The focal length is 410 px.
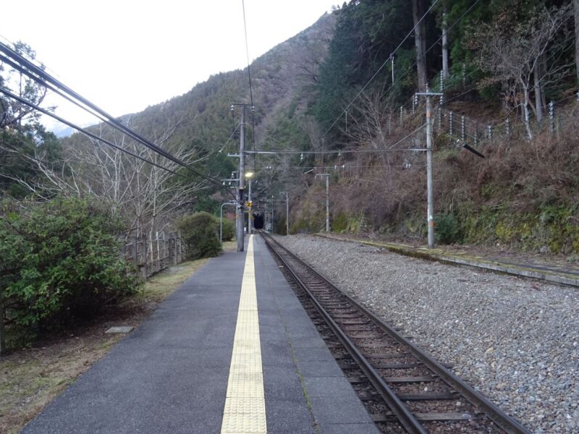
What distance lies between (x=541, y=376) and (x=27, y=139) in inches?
735

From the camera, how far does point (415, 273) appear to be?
11238 millimetres

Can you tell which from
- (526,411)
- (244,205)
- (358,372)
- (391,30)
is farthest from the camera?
(391,30)

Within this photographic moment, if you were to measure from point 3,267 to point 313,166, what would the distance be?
166 feet

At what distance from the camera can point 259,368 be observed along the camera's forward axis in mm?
4988

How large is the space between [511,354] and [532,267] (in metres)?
5.73

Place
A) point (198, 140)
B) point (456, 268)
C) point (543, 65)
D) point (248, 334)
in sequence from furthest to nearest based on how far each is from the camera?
point (198, 140), point (543, 65), point (456, 268), point (248, 334)

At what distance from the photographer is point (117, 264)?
7.00 metres

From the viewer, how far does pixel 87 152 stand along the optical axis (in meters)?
17.5

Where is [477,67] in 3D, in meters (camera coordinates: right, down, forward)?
(10.72, -8.53, 23.28)

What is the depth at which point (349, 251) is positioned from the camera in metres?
19.2

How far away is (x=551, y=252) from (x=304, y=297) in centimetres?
795

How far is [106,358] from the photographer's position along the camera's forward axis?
5334 millimetres

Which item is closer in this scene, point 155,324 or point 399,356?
point 399,356

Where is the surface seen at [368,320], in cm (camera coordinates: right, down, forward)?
(157, 206, 809)

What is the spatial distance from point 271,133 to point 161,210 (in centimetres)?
5560

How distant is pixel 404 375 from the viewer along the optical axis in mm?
5318

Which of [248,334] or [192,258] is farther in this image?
[192,258]

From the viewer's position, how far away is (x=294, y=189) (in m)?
61.9

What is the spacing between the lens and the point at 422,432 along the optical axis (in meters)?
3.51

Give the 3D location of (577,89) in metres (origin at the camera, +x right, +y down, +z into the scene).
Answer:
(12.13, -5.37, 17.15)

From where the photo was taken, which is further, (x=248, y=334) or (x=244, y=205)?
(x=244, y=205)

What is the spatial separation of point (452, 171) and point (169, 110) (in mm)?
24917
